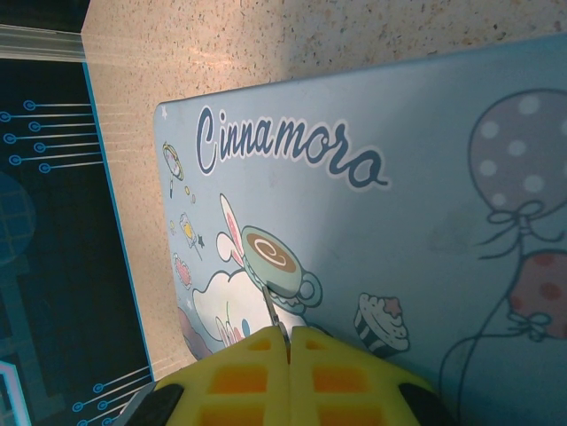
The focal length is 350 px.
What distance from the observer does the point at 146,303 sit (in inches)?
22.93

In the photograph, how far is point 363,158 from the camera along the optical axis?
6.7 cm

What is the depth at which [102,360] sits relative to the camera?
677 mm

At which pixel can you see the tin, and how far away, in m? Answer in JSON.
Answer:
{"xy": [381, 222], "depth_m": 0.067}

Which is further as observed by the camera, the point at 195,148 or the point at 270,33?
the point at 270,33

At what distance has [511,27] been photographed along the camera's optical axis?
0.108 meters

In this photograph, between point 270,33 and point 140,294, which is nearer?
point 270,33

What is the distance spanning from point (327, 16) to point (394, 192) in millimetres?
135

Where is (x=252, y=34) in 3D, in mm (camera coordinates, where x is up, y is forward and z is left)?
(112, 211, 20)

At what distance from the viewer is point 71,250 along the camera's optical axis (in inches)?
25.42

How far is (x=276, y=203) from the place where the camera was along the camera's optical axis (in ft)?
0.302

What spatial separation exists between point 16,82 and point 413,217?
2.475ft

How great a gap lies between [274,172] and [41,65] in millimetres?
725

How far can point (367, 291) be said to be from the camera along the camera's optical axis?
73mm

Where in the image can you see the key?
[274, 320]

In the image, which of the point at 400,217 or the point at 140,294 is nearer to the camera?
the point at 400,217

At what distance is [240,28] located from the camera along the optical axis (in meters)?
0.220

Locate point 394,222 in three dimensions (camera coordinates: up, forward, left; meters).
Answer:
(-0.001, 0.065, -0.021)
